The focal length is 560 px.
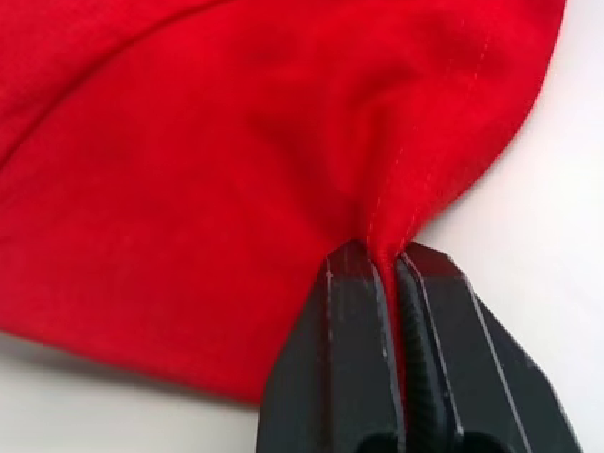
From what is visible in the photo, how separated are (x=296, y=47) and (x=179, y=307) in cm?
6.5

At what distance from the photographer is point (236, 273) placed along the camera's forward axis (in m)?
0.101

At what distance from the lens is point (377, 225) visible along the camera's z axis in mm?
85

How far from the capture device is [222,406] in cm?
9.5

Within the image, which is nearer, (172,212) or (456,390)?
(456,390)

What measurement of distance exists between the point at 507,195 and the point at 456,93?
0.022m

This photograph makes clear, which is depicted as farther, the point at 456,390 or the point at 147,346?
the point at 147,346

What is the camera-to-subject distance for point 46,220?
4.39 inches

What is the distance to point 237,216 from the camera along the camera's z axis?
10.9 centimetres

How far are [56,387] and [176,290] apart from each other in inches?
1.07

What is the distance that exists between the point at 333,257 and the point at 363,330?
0.016 m

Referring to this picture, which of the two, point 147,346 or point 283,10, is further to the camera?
point 283,10

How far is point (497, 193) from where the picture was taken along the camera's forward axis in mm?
107

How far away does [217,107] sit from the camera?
0.407 ft

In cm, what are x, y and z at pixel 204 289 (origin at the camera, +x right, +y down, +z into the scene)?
(-1.7, 1.1, 10.1)

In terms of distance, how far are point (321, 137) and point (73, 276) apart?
53 millimetres

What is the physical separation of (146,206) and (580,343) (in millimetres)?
83

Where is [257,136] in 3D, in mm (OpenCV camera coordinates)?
(-9, -19, 118)

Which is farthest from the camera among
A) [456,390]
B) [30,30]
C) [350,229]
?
[30,30]

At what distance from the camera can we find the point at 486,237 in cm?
10.3

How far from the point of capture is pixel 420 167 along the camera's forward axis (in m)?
0.093

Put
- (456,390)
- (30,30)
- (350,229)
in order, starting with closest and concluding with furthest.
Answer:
(456,390) → (350,229) → (30,30)

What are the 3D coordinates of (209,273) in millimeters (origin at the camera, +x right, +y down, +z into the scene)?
(-17, 8, 103)
